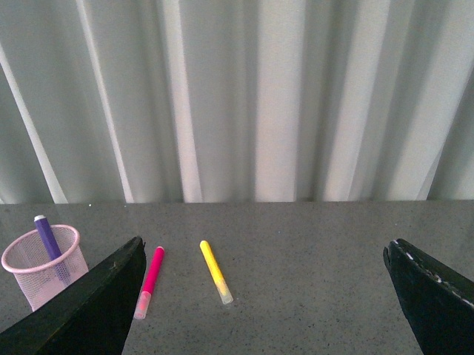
Q: Am I, at my fingertips, closer than 21 centimeters to the pink pen at column 145, row 296? Return a boolean.
A: false
